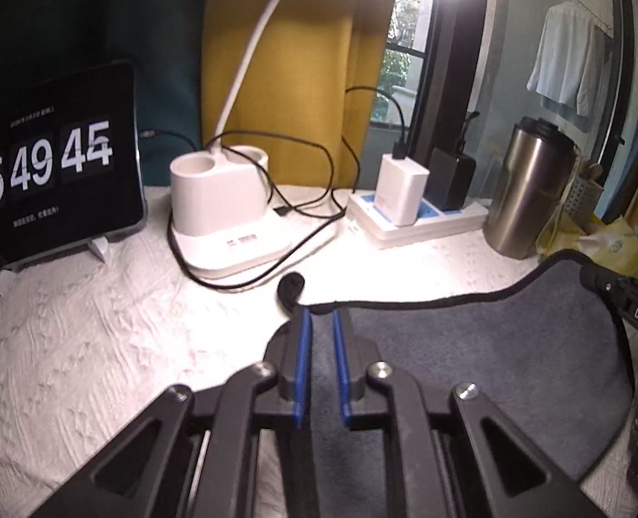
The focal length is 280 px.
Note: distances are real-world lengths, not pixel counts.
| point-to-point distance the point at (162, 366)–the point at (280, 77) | 242 mm |
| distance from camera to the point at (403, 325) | 188 mm |
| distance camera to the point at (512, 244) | 278 mm |
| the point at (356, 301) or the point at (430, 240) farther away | The point at (430, 240) |
